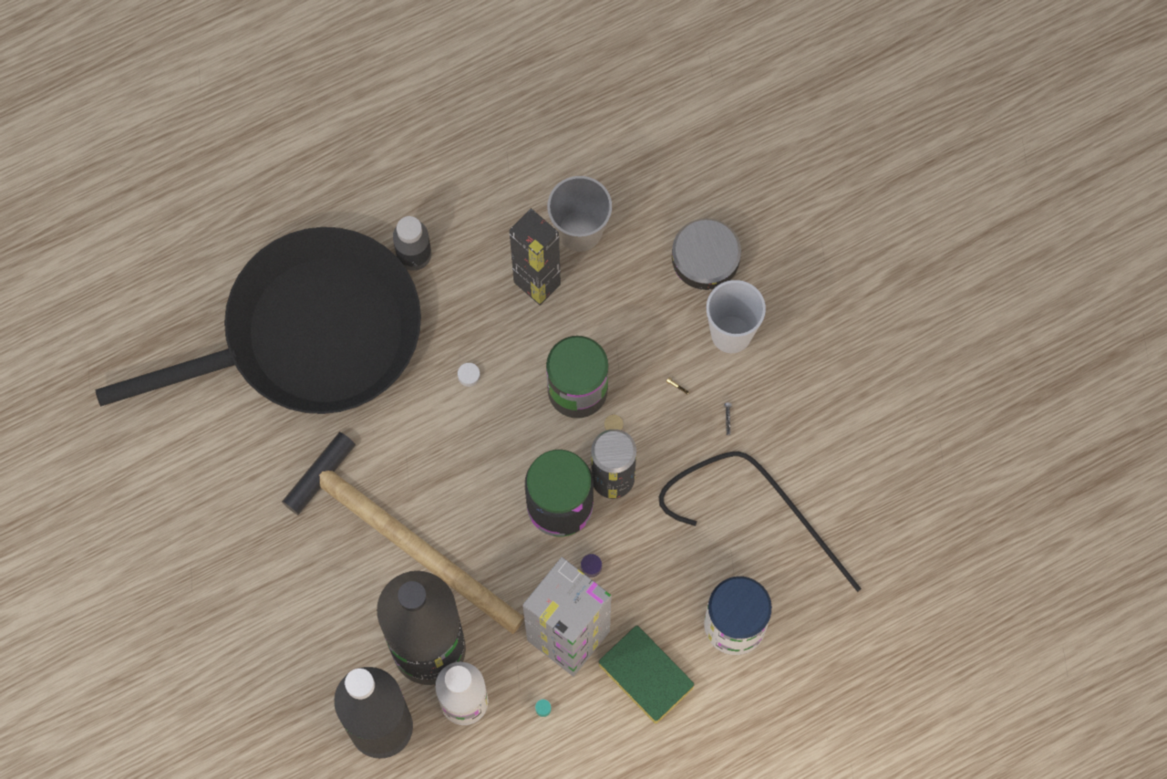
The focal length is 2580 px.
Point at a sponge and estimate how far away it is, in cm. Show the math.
Location: (645, 674)
Edges: (616, 643), (675, 704)
Apparent span = sqrt((675 - 616)^2 + (704 - 643)^2) = 85 px
Actual span: about 10.1 cm
Depth = focal length * actual span / apparent span = 2580 * 10.1 / 85 = 306.6 cm
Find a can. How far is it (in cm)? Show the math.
Location: (706, 254)
Edges: (706, 218), (706, 289)
Apparent span = 289 - 218 = 71 px
Actual span: about 9.0 cm
Depth = focal length * actual span / apparent span = 2580 * 9.0 / 71 = 327.0 cm
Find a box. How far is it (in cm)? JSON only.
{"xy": [567, 617], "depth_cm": 287.2}
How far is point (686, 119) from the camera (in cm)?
327.0
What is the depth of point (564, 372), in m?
3.061
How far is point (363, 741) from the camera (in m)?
2.918
